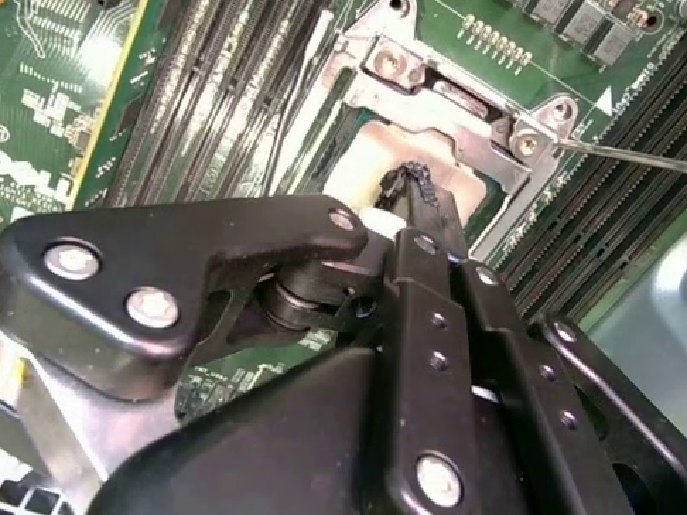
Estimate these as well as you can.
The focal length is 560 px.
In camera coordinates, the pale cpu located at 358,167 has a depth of 16.3 cm.
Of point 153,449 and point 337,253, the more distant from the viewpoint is point 337,253.
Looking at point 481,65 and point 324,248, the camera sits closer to point 324,248.
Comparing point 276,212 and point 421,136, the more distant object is point 421,136.
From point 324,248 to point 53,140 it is 10.7 cm.
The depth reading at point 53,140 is 16.9 cm.
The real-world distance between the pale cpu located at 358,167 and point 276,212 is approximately 5.9 cm.
